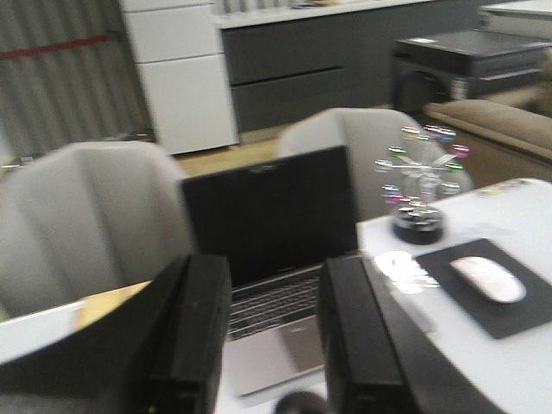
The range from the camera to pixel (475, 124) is 160 cm.
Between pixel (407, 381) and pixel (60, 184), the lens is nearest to pixel (407, 381).
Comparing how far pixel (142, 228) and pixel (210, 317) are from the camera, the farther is pixel (142, 228).
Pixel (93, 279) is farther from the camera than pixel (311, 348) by 41 cm.
